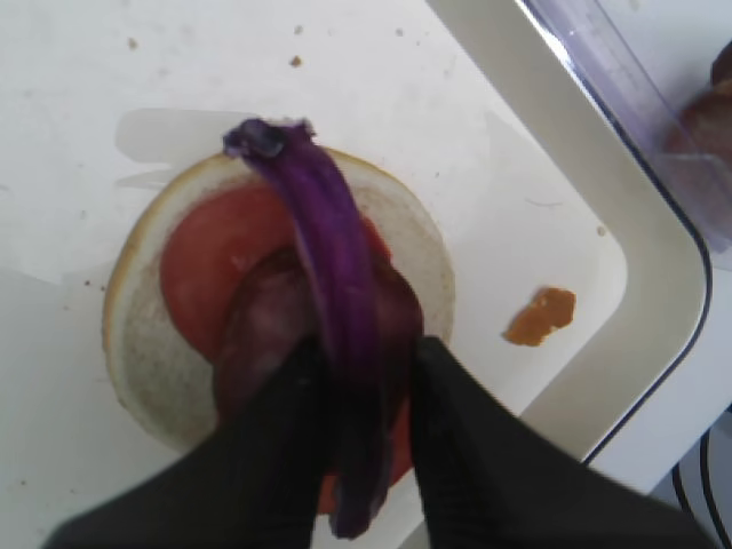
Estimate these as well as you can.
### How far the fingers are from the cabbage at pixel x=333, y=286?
~0.029 m

